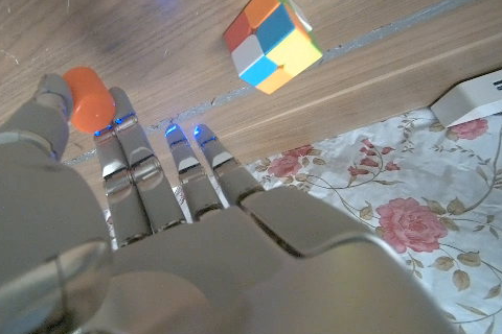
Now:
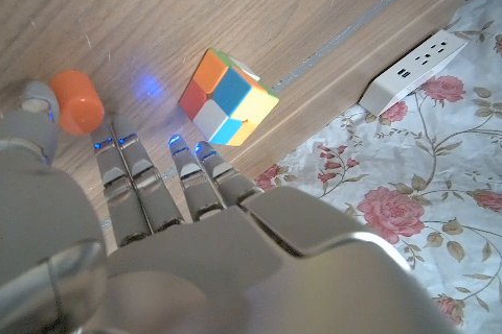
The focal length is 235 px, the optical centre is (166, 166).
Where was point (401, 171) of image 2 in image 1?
[442, 190]
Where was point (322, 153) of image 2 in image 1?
[364, 148]
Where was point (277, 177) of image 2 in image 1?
[306, 157]
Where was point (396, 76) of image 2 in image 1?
[489, 86]
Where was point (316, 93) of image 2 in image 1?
[379, 75]
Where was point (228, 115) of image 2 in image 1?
[264, 53]
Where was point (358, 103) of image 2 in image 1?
[429, 108]
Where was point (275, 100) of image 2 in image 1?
[318, 54]
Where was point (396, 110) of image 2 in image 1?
[473, 127]
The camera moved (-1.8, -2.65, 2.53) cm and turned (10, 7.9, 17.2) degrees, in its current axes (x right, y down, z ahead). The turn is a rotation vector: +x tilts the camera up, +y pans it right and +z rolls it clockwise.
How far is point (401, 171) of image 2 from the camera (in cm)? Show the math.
In image 1: (442, 190)
Lens distortion: small
Corrected for the turn = (442, 190) rotated by (-10, -7.9, -17.2) degrees = (377, 157)
Shift in x = 377 − 401 = -24 px
Pixels from centre = 377 − 166 = 211 px
Depth = (focal length × move right − pixels from centre × move ahead) / shift = (235 × (-1.8) − 211 × 2.53) / (-24) = (-423 − 533.83) / (-24) = -956.83 / (-24) = 39.9 cm
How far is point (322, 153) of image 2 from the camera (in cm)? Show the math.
In image 1: (364, 148)
Lens distortion: small
Corrected for the turn = (364, 148) rotated by (-10, -7.9, -17.2) degrees = (305, 141)
Shift in x = 305 − 322 = -17 px
Pixels from centre = 305 − 166 = 139 px
Depth = (focal length × move right − pixels from centre × move ahead) / shift = (235 × (-1.8) − 139 × 2.53) / (-17) = (-423 − 351.67) / (-17) = -774.67 / (-17) = 45.6 cm
